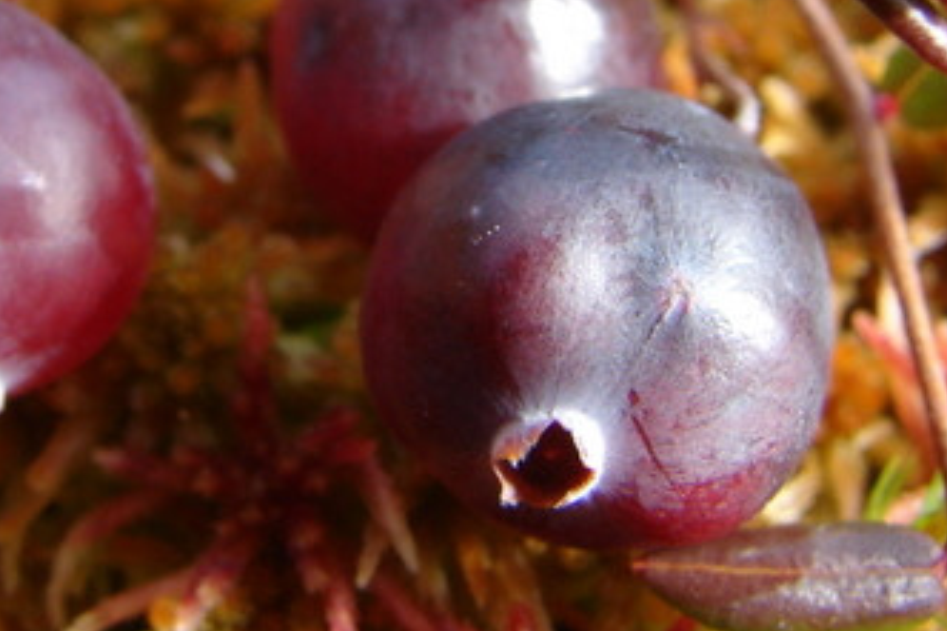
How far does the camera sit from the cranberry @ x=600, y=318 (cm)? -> 5.6
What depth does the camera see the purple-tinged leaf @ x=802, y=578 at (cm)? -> 5.9
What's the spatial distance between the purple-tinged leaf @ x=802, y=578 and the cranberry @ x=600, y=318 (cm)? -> 0.9
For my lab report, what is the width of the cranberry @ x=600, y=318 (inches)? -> 0.4
